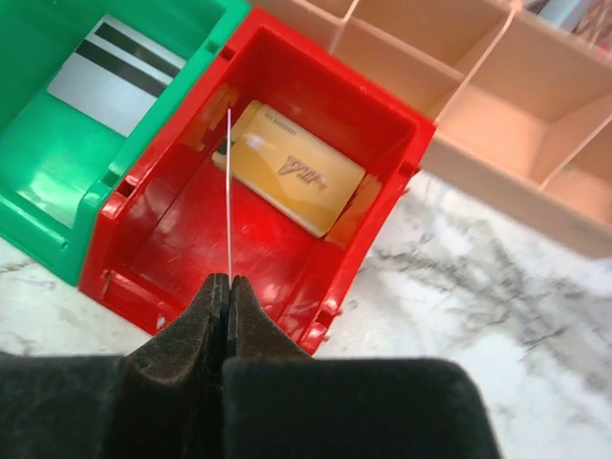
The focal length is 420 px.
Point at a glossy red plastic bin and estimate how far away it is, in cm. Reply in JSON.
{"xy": [158, 249], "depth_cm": 26.8}
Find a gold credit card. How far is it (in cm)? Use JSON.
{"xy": [290, 167], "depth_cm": 28.1}
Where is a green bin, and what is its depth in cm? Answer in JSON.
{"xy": [6, 152], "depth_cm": 27.0}
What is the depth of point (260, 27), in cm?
22.1
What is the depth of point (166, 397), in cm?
4.5
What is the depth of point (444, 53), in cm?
26.9
